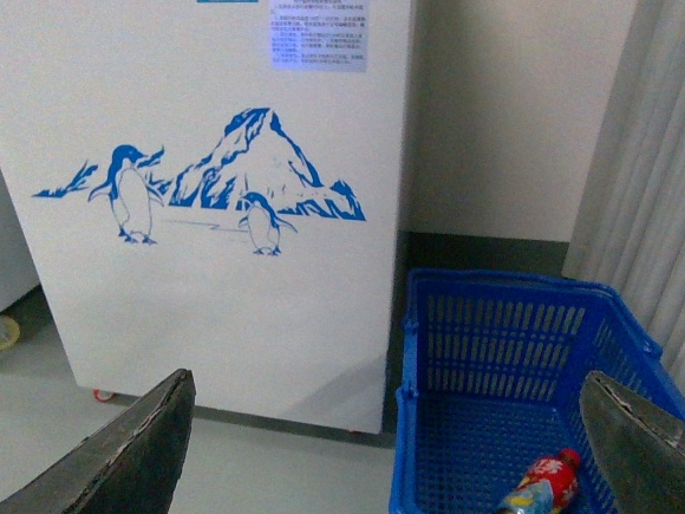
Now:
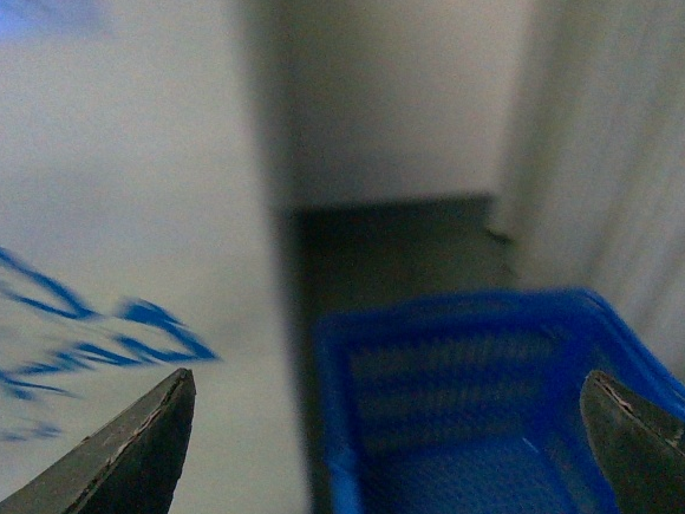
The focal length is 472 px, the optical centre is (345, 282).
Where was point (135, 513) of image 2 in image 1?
on the gripper
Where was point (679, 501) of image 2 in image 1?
on the gripper
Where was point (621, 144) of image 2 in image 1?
out of view
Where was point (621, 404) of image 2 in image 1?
on the gripper
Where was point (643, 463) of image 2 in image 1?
on the gripper
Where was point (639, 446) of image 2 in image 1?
on the gripper
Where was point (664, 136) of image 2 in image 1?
out of view
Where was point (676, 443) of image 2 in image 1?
on the gripper
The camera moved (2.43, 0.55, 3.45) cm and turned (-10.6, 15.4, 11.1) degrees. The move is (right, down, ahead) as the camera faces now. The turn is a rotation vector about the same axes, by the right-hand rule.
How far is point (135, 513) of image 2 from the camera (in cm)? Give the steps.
In image 1: it moves with the camera, so can't triangulate
Estimated depth ≈ 7.7 cm
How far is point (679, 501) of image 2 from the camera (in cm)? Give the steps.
In image 1: it moves with the camera, so can't triangulate
Estimated depth ≈ 7.6 cm
